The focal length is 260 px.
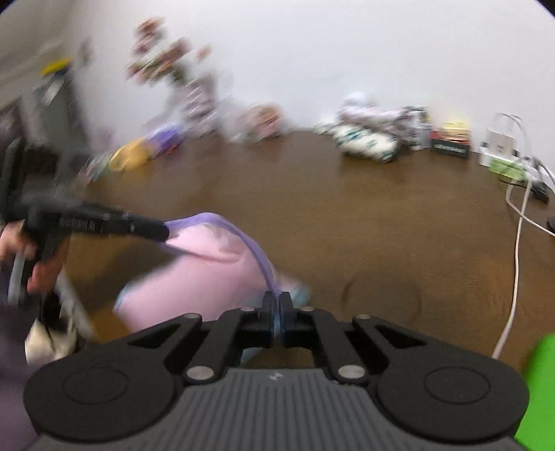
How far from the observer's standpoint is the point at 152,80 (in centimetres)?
86.9

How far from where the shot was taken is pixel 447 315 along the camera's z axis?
0.642ft

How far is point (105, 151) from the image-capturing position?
2182 mm

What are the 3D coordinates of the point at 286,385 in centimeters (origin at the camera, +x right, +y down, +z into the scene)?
(0.2, 3.4, 5.2)

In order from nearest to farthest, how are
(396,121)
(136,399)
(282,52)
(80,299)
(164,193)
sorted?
(136,399), (80,299), (396,121), (164,193), (282,52)

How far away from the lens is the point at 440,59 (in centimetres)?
45.5

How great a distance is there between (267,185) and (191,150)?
482 millimetres

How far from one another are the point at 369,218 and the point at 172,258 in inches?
10.74

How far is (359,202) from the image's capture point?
1.242ft

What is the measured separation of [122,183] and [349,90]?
0.747 m

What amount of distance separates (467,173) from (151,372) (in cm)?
58.7

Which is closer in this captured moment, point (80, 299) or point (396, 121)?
point (80, 299)

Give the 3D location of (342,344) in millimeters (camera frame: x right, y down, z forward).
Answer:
(19, 32, 70)

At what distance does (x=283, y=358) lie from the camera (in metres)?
0.196

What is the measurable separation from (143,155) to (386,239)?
0.866 metres

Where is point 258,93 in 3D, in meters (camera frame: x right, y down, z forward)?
(-0.071, -0.528, 0.856)

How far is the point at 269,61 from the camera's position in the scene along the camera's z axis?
75.5 centimetres

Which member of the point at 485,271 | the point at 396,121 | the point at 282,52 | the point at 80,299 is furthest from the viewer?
the point at 282,52

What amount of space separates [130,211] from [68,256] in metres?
0.169

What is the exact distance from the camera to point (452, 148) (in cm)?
49.6

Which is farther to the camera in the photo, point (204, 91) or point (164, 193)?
point (204, 91)

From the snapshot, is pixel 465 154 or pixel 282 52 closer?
pixel 465 154

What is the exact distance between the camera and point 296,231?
1.111ft
